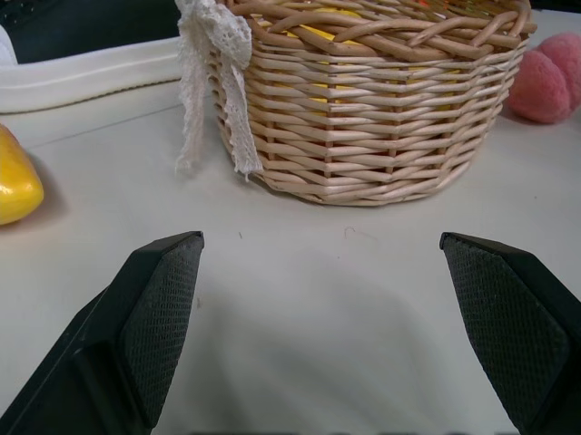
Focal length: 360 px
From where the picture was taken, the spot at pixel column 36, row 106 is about 30.2 cm away.
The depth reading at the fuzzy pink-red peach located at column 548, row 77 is 27.3 cm.
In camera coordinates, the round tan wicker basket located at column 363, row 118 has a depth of 17.5 cm.
